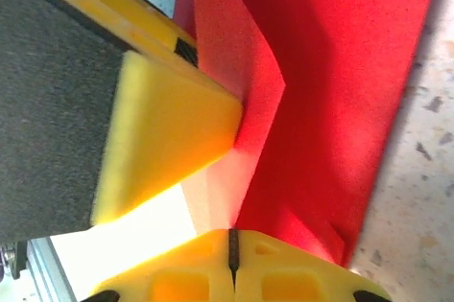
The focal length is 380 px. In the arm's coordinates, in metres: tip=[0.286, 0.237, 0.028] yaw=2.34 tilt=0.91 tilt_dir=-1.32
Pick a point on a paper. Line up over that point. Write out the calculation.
Paper: at (334, 22)
Where the gripper would land: (284, 232)
Gap right in the image ≈ 0.015 m
Gap up in the image ≈ 0.056 m
Image right, in the arm's axes = (cos(yaw), sin(yaw)) = (cos(2.34), sin(2.34)) = (-0.696, 0.718)
Image up, in the arm's axes = (-sin(yaw), cos(yaw)) = (-0.718, -0.696)
Move = gap right × image right + gap up × image up = 0.015 × (-0.696, 0.718) + 0.056 × (-0.718, -0.696) = (-0.051, -0.028) m
New position = tip + move = (0.286, 0.237) + (-0.051, -0.028) = (0.235, 0.209) m
Distance to move = √((-0.051)² + (-0.028)²) = 0.058 m
Lined up before moving (within 0.02 m)? 0.058 ≥ 0.02, so no
